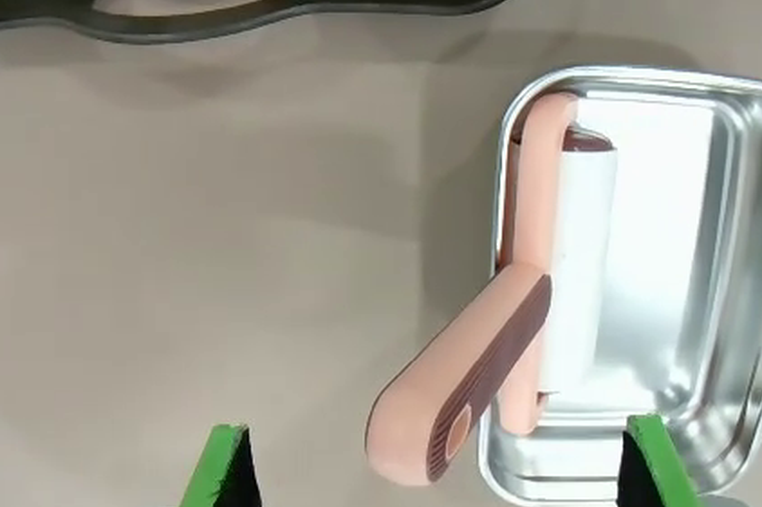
Suppose someone mistakenly exchanged the positions of the handle at (423, 415) and the white roller at (587, 168). Would the handle at (423, 415) end up on the left or right of the white roller at (587, 168) from this camera's view?
right
If you pan a magnifier downward starting at the photo's top edge, which of the handle at (423, 415) or the white roller at (587, 168) does it pass over first?
the white roller
If a robot cleared objects in order of distance from the camera, nearest first, would the handle at (423, 415) be cleared before the white roller at (587, 168)?
yes
Comparing closeness to the camera, which of these claims is a mistake: the white roller at (587, 168) is nearer or the handle at (423, 415) is nearer?
the white roller is nearer
Suppose you stand behind the camera facing the same way. Which shoulder, left or right, is the white roller at (587, 168) closer to?
right
